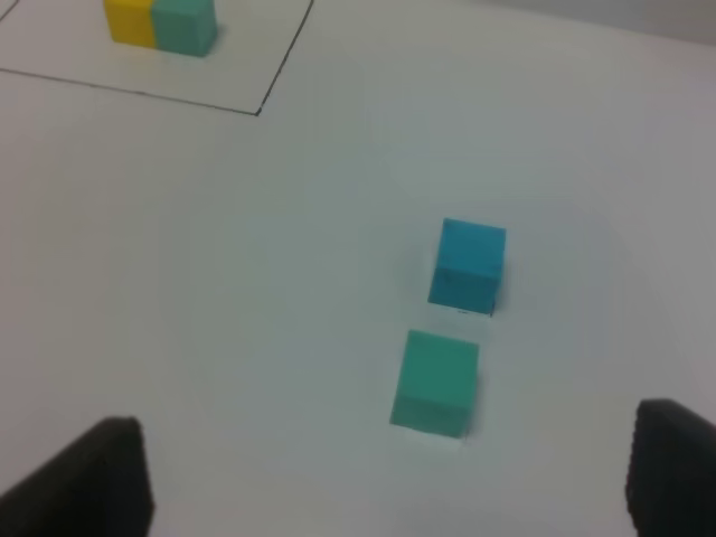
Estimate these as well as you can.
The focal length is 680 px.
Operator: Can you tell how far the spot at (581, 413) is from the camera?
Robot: Maybe 385 millimeters.
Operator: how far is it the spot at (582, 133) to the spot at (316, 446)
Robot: It comes to 338 millimeters.
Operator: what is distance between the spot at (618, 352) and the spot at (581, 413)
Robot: Close to 52 millimeters.
